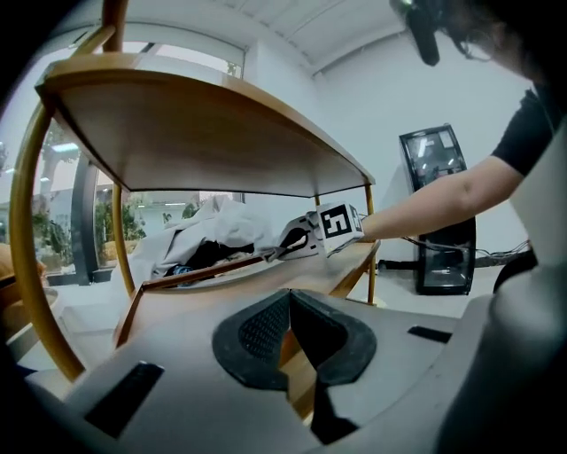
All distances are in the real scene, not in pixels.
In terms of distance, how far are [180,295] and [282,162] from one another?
31.9 centimetres

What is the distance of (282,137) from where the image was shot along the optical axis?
13.5 centimetres

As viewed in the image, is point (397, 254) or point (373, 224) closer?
point (373, 224)

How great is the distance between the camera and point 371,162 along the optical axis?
1.07 metres

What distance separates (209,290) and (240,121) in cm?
29.3

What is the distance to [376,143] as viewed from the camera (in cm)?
101.6

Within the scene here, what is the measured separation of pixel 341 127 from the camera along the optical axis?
1.20 meters

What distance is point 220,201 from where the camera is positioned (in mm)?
608

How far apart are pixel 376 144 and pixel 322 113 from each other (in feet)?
2.33

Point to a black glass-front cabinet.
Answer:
(446,264)

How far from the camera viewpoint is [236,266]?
1.154 feet

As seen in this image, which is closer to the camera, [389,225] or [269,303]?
[269,303]

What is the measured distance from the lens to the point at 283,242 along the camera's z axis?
0.30m

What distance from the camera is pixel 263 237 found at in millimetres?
597

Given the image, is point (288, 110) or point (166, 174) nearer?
point (288, 110)

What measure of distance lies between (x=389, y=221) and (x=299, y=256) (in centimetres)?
20.6

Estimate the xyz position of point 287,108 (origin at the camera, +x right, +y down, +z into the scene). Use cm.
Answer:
(0.2, -10.7, 9.9)

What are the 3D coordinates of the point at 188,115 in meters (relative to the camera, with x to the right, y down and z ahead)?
(-0.078, -0.089, 0.075)
